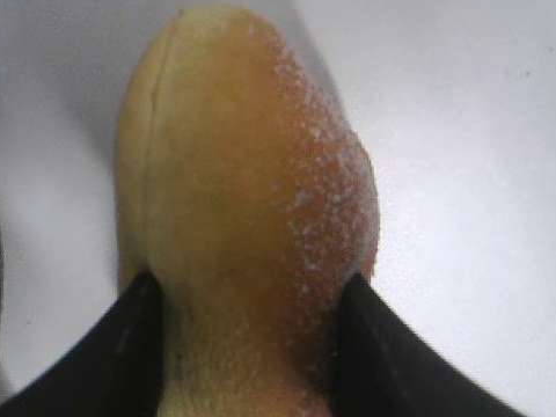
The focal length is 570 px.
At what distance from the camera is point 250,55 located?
10.9 cm

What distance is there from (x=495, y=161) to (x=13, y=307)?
0.503ft

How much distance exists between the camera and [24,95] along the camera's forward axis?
150 millimetres

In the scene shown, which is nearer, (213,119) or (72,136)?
(213,119)

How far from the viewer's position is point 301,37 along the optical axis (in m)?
0.146

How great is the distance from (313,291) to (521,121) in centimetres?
8.7

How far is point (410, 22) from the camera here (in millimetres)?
145

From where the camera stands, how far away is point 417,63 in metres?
0.149

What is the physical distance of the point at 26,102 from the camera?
0.496 feet

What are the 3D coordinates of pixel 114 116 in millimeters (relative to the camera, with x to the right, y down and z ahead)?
(-45, -25, 154)

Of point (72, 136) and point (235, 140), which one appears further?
point (72, 136)

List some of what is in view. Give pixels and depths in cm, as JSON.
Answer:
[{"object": "bread", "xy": [249, 249], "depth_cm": 10.2}]

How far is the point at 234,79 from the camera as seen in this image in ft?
0.347

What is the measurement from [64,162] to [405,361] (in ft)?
0.375

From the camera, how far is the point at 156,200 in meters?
0.104

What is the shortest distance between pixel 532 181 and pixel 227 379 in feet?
0.354

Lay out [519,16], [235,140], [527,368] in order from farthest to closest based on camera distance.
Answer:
[527,368] → [519,16] → [235,140]

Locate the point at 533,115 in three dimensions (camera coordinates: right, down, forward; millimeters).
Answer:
(68, -25, 156)
